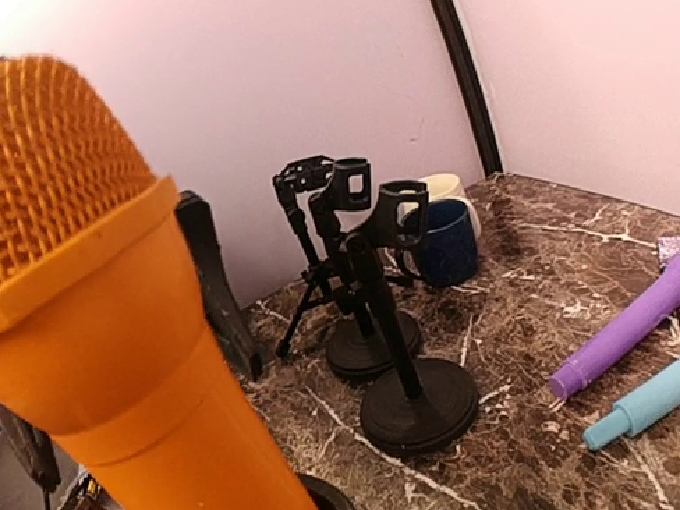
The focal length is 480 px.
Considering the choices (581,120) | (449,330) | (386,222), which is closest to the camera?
(386,222)

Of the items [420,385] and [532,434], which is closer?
[532,434]

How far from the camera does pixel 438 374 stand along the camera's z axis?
43.9cm

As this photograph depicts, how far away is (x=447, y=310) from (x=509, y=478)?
25.2cm

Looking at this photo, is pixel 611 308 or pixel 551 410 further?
pixel 611 308

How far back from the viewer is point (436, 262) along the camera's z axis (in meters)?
0.582

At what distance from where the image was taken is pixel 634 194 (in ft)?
2.061

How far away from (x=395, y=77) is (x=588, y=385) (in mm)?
620

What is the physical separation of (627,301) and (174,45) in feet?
2.286

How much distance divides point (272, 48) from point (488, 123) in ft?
1.417

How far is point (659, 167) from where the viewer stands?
0.564 m

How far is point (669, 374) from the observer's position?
0.315 meters

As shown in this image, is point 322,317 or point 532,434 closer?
point 532,434

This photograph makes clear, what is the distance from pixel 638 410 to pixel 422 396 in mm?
193

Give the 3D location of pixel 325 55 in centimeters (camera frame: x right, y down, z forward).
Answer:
(-2.0, -33.3, 75.0)

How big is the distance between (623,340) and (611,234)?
0.784 ft

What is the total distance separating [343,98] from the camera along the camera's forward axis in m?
0.783

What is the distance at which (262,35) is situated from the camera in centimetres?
70.2

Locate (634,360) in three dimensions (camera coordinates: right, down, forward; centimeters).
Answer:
(27.5, 9.2, 37.9)

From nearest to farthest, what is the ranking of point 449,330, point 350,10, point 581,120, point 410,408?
point 410,408 < point 449,330 < point 581,120 < point 350,10

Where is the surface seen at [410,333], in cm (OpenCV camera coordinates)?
(7.9, 8.7, 52.3)

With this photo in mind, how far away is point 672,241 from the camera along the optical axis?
0.444 meters

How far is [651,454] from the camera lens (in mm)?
292
